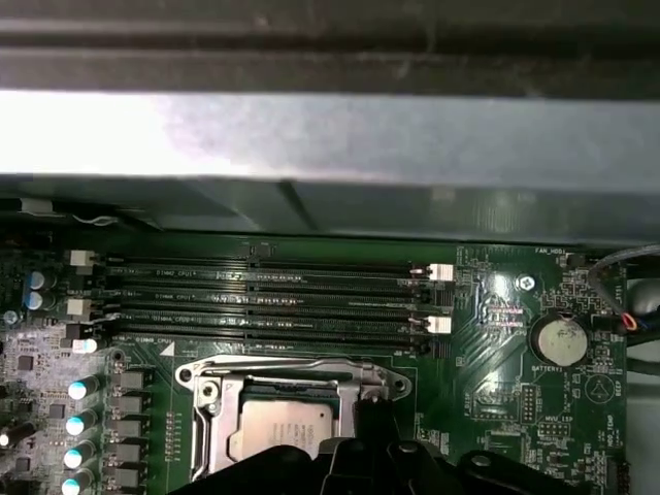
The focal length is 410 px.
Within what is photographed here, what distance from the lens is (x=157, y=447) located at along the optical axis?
7.06 inches

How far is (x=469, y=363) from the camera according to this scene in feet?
0.575

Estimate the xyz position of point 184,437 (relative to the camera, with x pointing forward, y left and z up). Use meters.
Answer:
(0.179, 0.063, -0.080)

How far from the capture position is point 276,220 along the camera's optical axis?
142mm

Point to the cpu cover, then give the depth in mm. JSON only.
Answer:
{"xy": [294, 372], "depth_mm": 176}

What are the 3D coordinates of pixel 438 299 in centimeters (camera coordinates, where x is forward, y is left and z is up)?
(16.1, -4.4, -1.7)

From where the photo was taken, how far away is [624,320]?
154 mm

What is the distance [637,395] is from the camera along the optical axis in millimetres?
186

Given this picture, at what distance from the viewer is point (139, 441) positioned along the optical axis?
0.176m

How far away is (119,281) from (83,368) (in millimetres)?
44

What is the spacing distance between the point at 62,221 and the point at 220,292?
7.4 centimetres

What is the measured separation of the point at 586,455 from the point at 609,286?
7.3cm

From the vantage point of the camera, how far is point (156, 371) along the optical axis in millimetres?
181

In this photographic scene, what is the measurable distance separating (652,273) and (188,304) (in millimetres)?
214

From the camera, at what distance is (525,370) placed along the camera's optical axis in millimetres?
174
